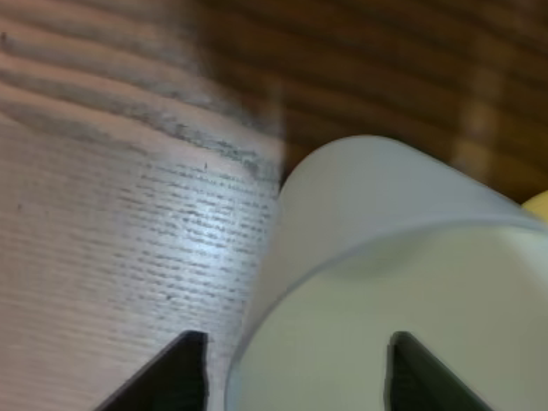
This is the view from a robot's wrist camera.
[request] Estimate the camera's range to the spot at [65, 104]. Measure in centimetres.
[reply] 14.6 cm
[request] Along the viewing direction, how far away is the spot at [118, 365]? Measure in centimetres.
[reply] 18.9 cm
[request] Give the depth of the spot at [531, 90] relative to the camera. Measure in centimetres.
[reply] 14.4 cm
